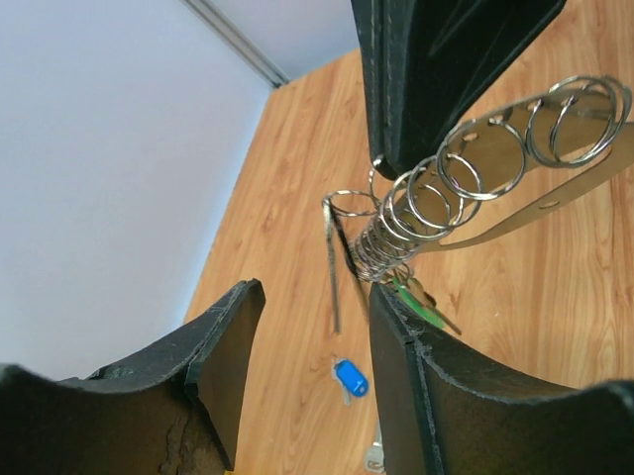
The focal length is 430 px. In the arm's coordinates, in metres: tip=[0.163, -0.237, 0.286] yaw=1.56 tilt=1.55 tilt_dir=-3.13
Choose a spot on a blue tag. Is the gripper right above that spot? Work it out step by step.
Blue tag: pixel (349, 375)
Where the gripper would land: (559, 437)
Error right in the picture ≈ -0.185 m
Error up in the picture ≈ 0.089 m
Picture right, in the arm's axes = (cos(yaw), sin(yaw)) = (cos(1.56), sin(1.56)) = (0.011, 1.000)
Picture up, in the arm's axes = (-sin(yaw), cos(yaw)) = (-1.000, 0.011)
Move = error right * picture right + error up * picture up = -0.185 * (0.011, 1.000) + 0.089 * (-1.000, 0.011) = (-0.091, -0.184) m
Goal = tip + move = (0.163, -0.237) + (-0.091, -0.184) = (0.072, -0.421) m
Length of the move = sqrt((-0.091)^2 + (-0.184)^2) = 0.205 m
Lined up (within 0.02 m)? 0.205 >= 0.02, so no
